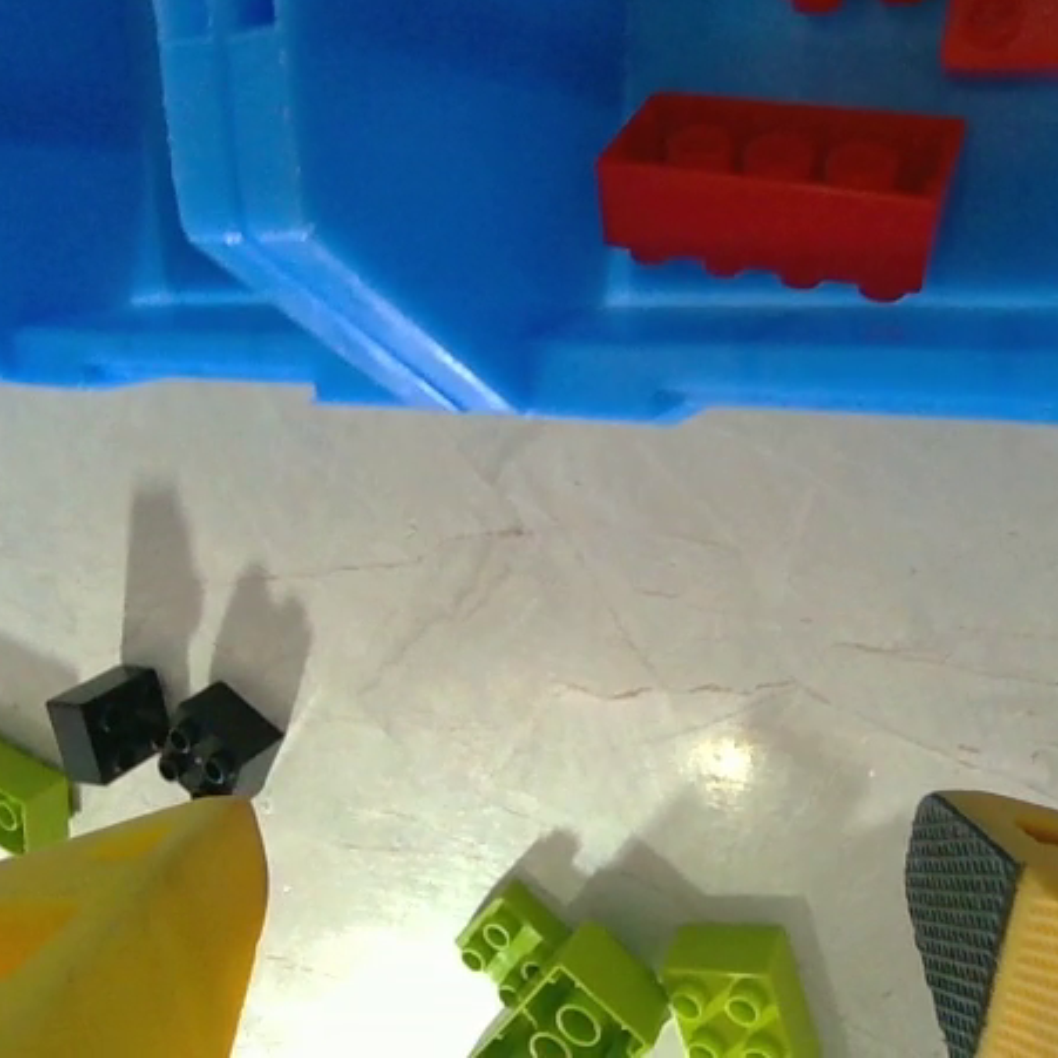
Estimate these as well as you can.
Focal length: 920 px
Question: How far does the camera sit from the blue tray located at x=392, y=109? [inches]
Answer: 5.2 inches

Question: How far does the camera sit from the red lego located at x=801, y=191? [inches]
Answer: 6.6 inches

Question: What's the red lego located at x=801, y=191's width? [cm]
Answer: 3.5 centimetres

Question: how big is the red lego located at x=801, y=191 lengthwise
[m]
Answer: 0.065 metres

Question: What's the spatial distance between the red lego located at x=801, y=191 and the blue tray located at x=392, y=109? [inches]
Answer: 3.0 inches

